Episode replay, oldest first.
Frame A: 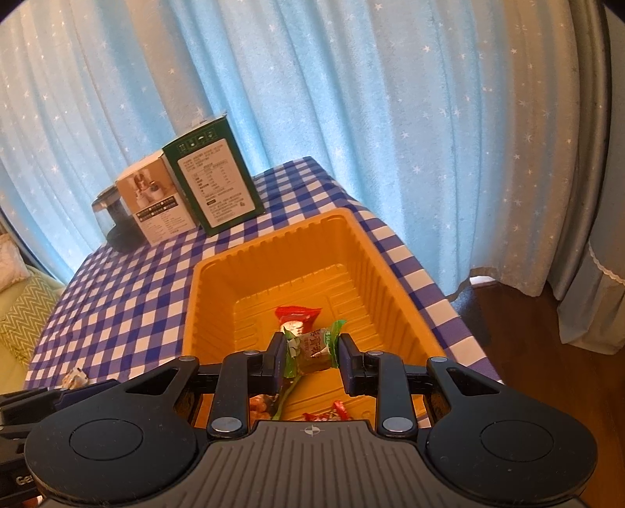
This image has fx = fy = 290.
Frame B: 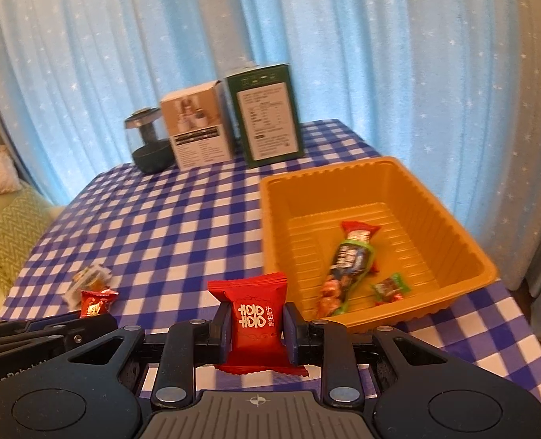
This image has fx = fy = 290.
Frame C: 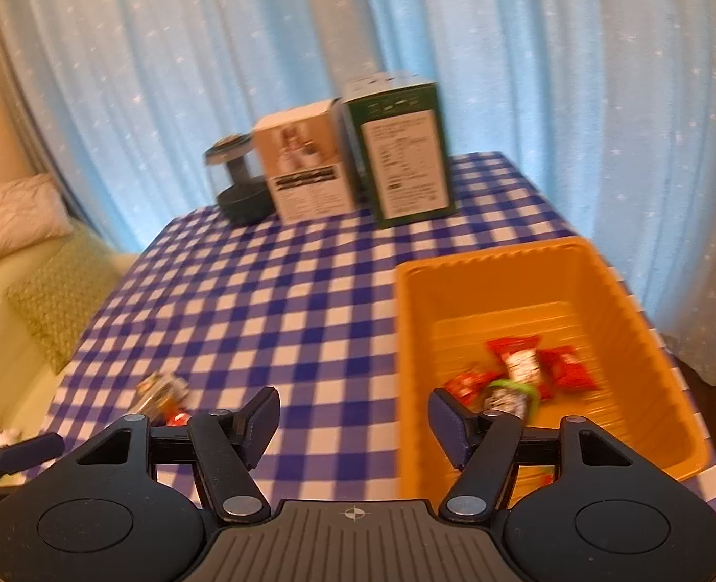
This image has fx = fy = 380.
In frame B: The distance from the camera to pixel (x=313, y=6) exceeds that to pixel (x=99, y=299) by 12in.
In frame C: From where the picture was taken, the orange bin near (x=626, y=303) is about 11in away.
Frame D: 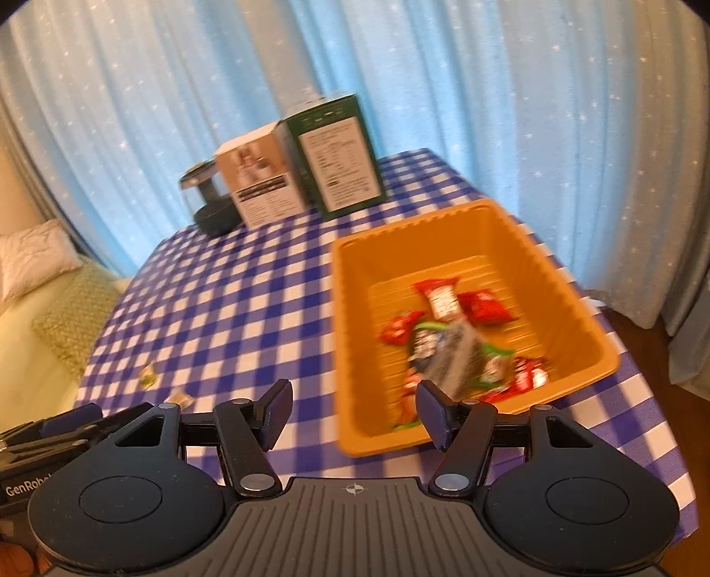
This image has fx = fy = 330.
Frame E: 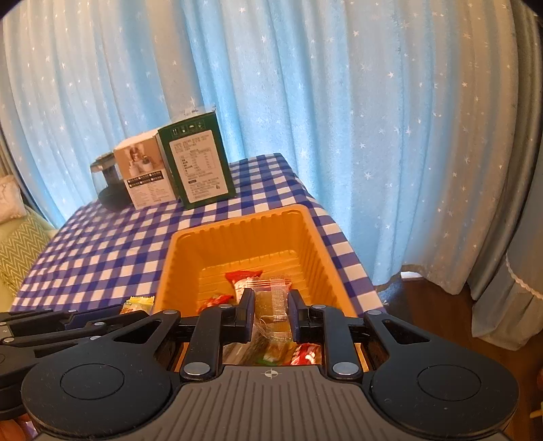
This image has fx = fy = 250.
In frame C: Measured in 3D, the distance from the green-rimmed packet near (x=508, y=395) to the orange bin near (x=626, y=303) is 5in.
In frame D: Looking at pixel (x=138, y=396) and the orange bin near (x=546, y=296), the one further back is pixel (x=138, y=396).
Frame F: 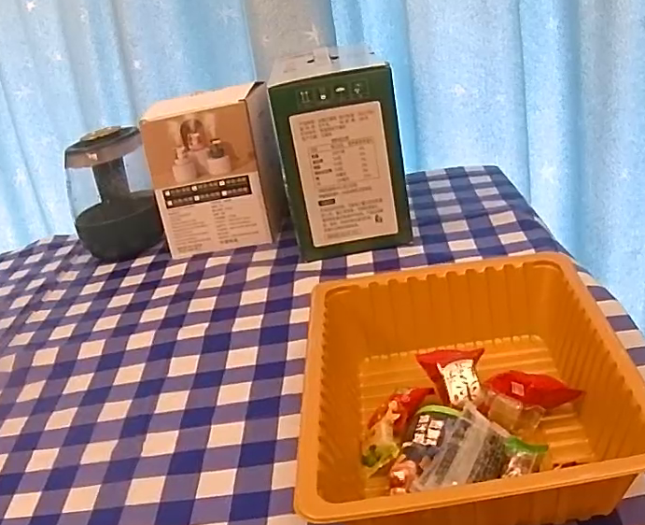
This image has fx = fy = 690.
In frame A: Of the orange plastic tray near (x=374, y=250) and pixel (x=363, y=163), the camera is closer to the orange plastic tray near (x=374, y=250).
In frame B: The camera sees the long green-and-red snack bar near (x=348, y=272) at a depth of 12in.
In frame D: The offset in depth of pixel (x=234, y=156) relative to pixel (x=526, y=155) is -6in.
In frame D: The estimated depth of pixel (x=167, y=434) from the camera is 3in.
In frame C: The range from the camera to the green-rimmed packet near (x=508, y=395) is 11in.
